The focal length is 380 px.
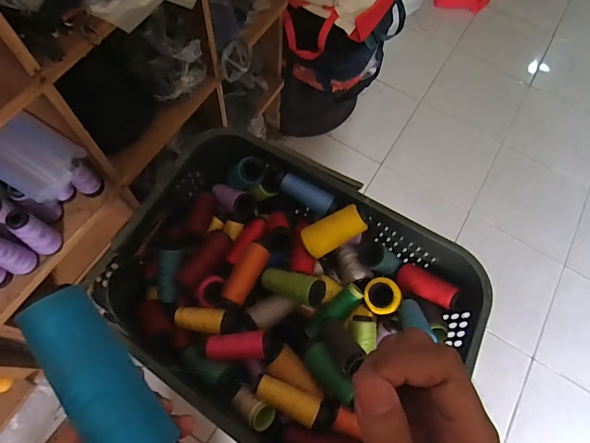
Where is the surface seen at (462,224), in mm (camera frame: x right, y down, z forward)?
(666, 13, 1512)

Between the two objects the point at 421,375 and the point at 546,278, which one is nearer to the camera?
the point at 421,375

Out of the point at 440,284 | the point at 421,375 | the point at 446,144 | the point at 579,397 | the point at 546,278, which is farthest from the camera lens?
the point at 446,144

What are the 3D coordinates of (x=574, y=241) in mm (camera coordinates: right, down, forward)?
(1046, 76, 1427)

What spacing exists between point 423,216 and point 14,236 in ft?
4.355

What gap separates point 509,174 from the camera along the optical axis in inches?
59.43

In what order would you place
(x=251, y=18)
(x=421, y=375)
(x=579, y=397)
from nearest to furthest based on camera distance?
(x=421, y=375) → (x=251, y=18) → (x=579, y=397)

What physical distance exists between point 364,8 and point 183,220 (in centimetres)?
80.1

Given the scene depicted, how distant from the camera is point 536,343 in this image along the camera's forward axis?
134.5 centimetres

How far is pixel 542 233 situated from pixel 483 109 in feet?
1.985

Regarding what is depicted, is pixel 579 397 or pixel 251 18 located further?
pixel 579 397

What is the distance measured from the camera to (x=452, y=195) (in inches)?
60.31

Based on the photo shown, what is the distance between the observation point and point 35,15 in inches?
19.24

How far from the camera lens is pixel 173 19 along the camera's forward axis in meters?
0.732

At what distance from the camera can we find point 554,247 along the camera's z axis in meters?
1.414

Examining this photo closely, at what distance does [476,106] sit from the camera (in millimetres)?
1697

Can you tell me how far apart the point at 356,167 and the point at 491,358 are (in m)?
0.861

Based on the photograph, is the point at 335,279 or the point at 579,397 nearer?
the point at 335,279

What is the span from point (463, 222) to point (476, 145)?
0.353m

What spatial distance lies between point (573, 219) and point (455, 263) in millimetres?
1154

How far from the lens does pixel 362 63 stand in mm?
1191

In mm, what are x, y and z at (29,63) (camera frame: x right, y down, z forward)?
(-340, -202, 488)

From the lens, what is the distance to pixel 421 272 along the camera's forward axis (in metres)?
0.665
